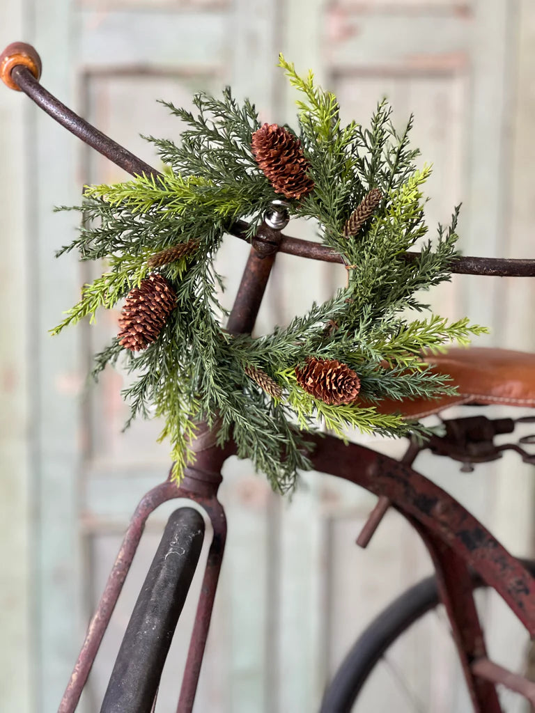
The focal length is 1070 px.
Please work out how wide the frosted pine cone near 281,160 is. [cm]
Something like 2.5 centimetres.

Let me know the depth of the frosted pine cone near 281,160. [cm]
I'd say 60.3 centimetres.

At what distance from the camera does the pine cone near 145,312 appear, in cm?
It's about 60.9 centimetres away.

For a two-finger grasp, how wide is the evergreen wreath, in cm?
Just about 23.0 centimetres.

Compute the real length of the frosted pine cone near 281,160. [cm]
It measures roughly 4.6 centimetres.

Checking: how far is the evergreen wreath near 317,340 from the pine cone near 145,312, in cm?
I'd say 10.4 centimetres.

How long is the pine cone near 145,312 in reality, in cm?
close to 4.5 centimetres

